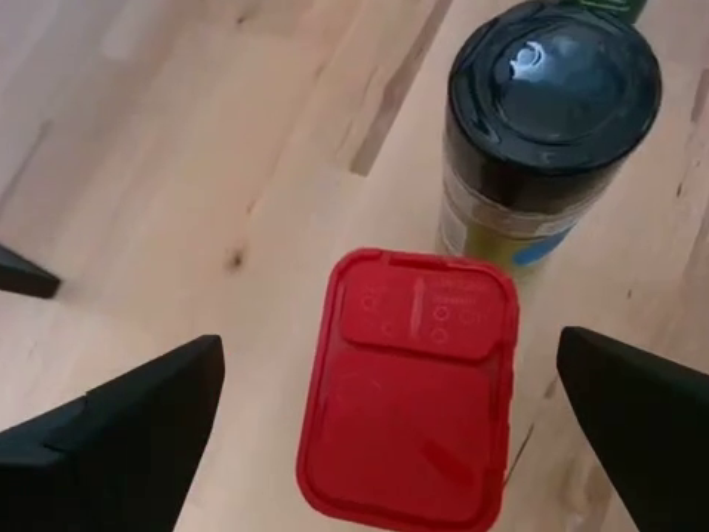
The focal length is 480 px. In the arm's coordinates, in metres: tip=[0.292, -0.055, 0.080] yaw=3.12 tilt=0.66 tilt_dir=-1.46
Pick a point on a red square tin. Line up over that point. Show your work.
Red square tin: at (407, 388)
Where the gripper would land: (389, 361)
Error right in the picture: about 0.004 m
Error up in the picture: about -0.007 m
Picture right, in the arm's axes = (cos(yaw), sin(yaw)) = (cos(3.12), sin(3.12)) = (-1.000, 0.022)
Picture up, in the arm's axes = (-sin(yaw), cos(yaw)) = (-0.022, -1.000)
Move = error right * picture right + error up * picture up = 0.004 * (-1.000, 0.022) + (-0.007) * (-0.022, -1.000) = (-0.004, 0.007) m
New position = tip + move = (0.292, -0.055) + (-0.004, 0.007) = (0.288, -0.048) m
Length of the move = sqrt((-0.004)^2 + 0.007^2) = 0.008 m
Lined up already (within 0.02 m)? 0.008 < 0.02, so yes
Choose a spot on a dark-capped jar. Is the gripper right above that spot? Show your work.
Dark-capped jar: at (548, 126)
Where the gripper would land: (389, 361)
Error right in the picture: about 0.036 m
Error up in the picture: about 0.046 m
Picture right, in the arm's axes = (cos(yaw), sin(yaw)) = (cos(3.12), sin(3.12)) = (-1.000, 0.022)
Picture up, in the arm's axes = (-sin(yaw), cos(yaw)) = (-0.022, -1.000)
Move = error right * picture right + error up * picture up = 0.036 * (-1.000, 0.022) + 0.046 * (-0.022, -1.000) = (-0.037, -0.045) m
New position = tip + move = (0.292, -0.055) + (-0.037, -0.045) = (0.255, -0.100) m
Length of the move = sqrt((-0.037)^2 + (-0.045)^2) = 0.058 m
Lined up (within 0.02 m)? 0.058 >= 0.02, so no
